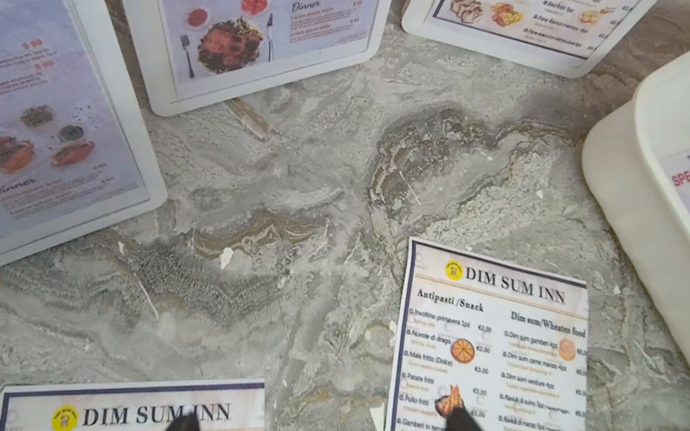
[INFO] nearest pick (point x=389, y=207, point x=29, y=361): Point x=29, y=361.
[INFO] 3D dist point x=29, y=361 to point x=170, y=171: 4.8 in.
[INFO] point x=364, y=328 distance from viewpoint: 11.7 in.
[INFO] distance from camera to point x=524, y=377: 12.6 in.
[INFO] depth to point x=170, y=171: 11.2 in.
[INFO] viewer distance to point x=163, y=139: 11.3 in.
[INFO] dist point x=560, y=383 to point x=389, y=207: 6.2 in.
